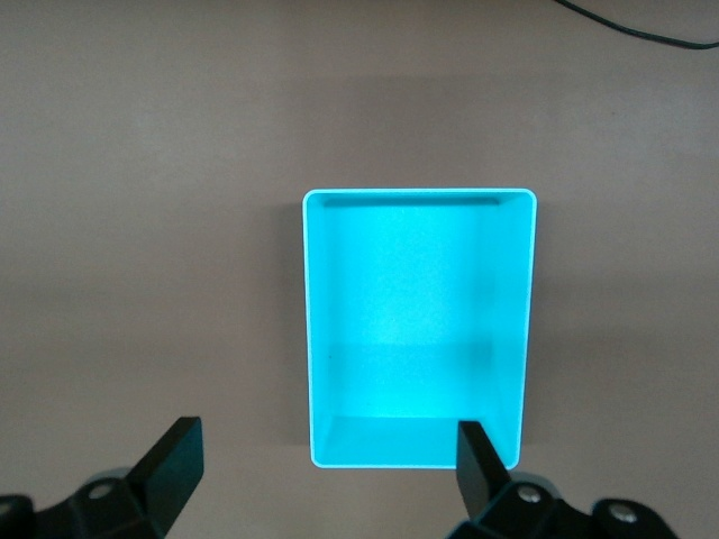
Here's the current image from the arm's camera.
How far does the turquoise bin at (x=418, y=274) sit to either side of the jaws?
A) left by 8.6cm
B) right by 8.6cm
B
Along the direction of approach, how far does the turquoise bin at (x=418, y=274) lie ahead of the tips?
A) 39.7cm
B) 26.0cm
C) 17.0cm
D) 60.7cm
A
